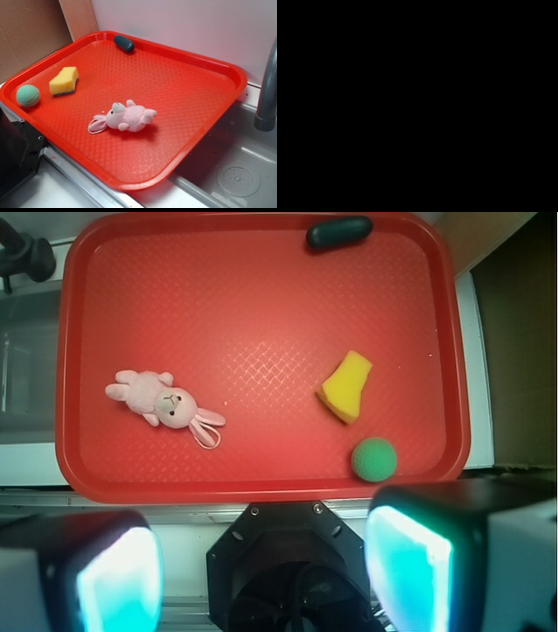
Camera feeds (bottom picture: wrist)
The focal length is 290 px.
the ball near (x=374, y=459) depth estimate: 26.2 centimeters.
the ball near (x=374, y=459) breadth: 4.0 centimeters.
